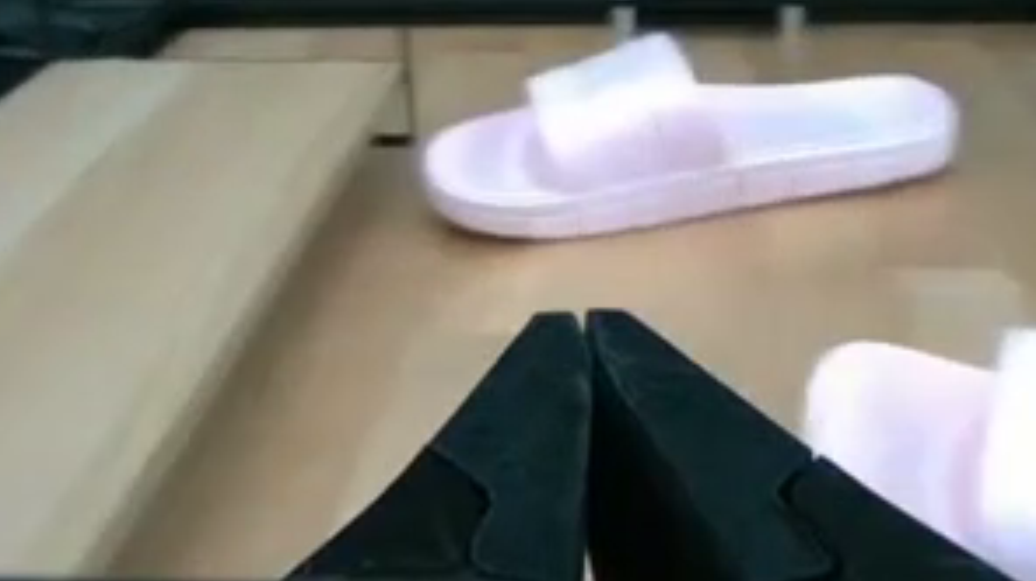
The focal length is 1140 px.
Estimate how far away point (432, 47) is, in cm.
77.4
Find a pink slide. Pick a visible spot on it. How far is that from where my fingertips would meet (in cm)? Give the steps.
Where the fingertips would meet: at (585, 366), depth ≈ 11.0 cm
Pink slide: at (635, 148), depth ≈ 51.1 cm
Forward = object depth - fingertip depth = 51.1 - 11.0 = 40.1 cm
Right of the fingertips ≈ 6.0 cm
Down from the fingertips ≈ -2.8 cm
Total distance = √(forward² + right² + down²) = √(40.1² + 6.0² + (-2.8)²) = 40.6 cm
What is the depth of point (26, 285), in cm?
41.6
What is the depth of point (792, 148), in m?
0.528
